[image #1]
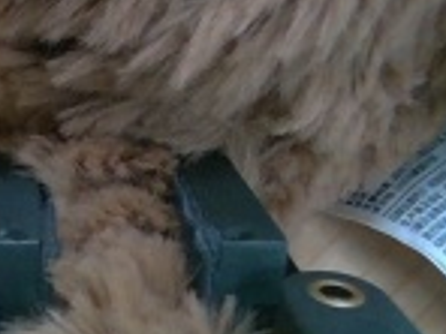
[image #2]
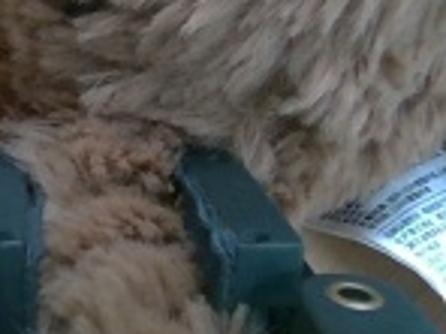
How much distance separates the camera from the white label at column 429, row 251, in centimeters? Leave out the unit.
12.4
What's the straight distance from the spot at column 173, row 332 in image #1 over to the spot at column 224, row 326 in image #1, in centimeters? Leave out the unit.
0.7
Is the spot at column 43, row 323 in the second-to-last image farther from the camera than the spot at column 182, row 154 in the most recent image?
no
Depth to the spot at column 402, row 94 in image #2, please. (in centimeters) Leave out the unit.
9.7
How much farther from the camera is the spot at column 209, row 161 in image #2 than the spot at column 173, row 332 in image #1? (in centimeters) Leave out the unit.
2.2
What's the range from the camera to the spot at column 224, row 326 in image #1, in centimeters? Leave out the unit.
7.8
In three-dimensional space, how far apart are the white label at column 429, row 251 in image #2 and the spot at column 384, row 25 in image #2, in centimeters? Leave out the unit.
4.9
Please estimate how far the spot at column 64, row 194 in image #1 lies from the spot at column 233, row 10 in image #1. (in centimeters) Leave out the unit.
3.4
